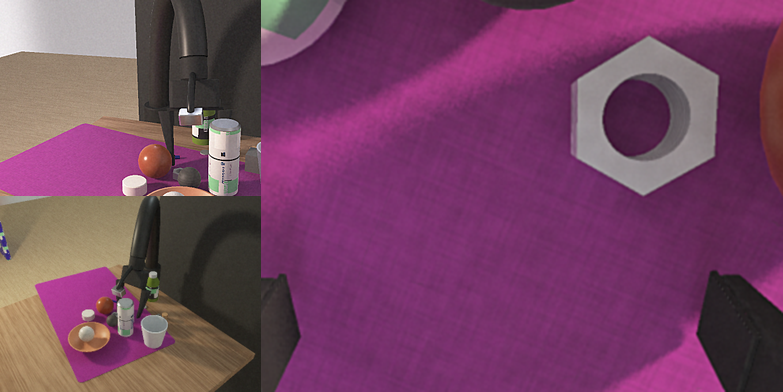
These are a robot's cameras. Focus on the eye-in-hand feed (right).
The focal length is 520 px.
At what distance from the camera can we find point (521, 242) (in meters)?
0.12

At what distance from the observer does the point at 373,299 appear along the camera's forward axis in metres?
0.12

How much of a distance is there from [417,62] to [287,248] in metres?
0.05

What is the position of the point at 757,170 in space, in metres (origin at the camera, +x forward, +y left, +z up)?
(0.115, -0.050, 0.005)

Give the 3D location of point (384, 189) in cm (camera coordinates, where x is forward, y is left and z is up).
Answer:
(11.6, 3.1, 0.1)

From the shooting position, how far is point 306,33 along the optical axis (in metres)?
0.10

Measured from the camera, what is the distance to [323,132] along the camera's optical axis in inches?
4.51

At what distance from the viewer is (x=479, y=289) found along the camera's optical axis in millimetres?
119

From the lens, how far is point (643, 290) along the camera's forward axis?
4.69 inches

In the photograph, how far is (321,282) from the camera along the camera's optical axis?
0.12 metres

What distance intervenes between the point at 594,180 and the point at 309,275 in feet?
0.23

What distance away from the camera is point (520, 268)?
11.9 cm

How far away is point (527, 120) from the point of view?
11.4cm

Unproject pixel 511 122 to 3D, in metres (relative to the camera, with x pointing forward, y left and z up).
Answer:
(0.114, 0.002, 0.016)

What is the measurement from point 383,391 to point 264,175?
0.193ft
